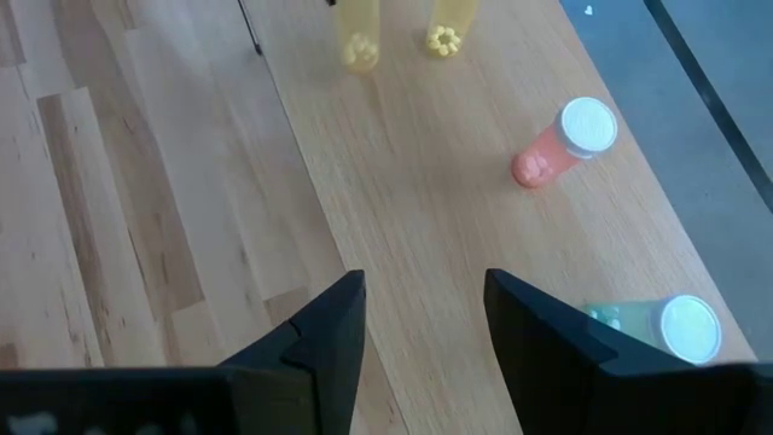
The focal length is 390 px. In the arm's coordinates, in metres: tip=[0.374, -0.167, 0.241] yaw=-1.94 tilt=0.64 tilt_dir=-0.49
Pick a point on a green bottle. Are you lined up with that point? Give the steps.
Green bottle: pixel (658, 325)
Going straight down, the gripper lands at: (397, 306)
Error right in the image ~ 0.101 m
Error up in the image ~ -0.010 m
Image right, in the arm's axes = (cos(yaw), sin(yaw)) = (cos(-1.94), sin(-1.94)) = (-0.361, -0.933)
Image up, in the arm's axes = (-sin(yaw), cos(yaw)) = (0.933, -0.361)
Move = error right * image right + error up * image up = 0.101 * (-0.361, -0.933) + (-0.010) * (0.933, -0.361) = (-0.046, -0.091) m
New position = tip + move = (0.374, -0.167) + (-0.046, -0.091) = (0.328, -0.258) m
Distance to move = sqrt((-0.046)**2 + (-0.091)**2) = 0.102 m
Lined up (within 0.02 m)? 0.102 >= 0.02, so no
